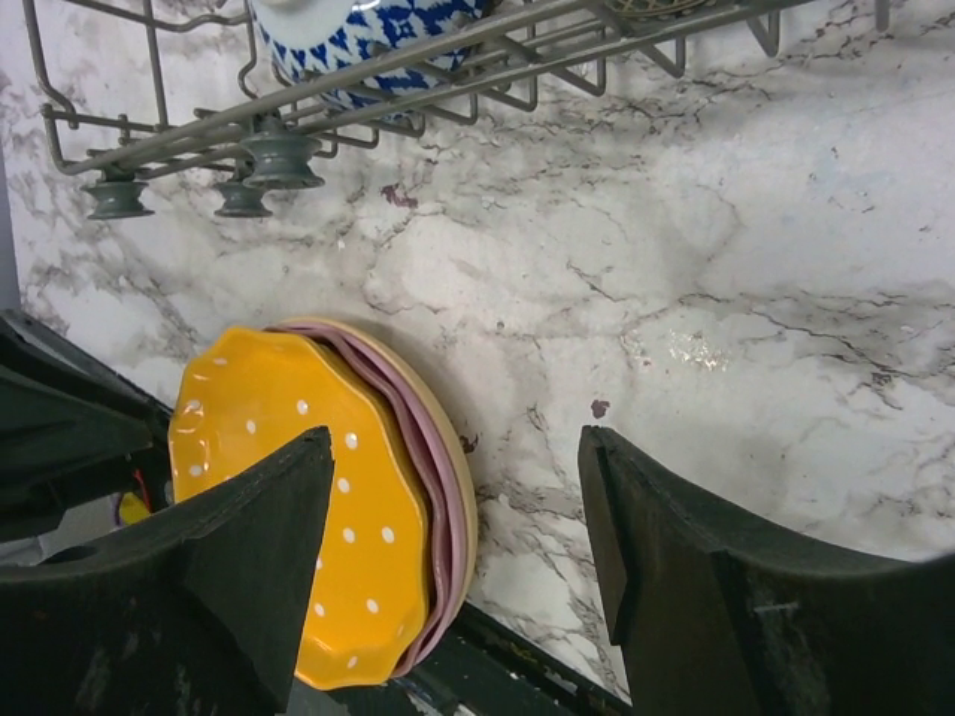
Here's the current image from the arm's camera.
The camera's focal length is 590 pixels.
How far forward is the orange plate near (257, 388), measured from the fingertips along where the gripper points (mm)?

113 mm

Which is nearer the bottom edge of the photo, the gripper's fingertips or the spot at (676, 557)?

The spot at (676, 557)

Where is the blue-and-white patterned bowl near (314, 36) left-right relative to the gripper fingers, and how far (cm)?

Left 6 cm

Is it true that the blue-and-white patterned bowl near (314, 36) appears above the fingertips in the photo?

Yes

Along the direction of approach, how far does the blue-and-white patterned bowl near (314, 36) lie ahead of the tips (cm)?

16 cm

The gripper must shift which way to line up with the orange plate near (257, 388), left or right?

Left

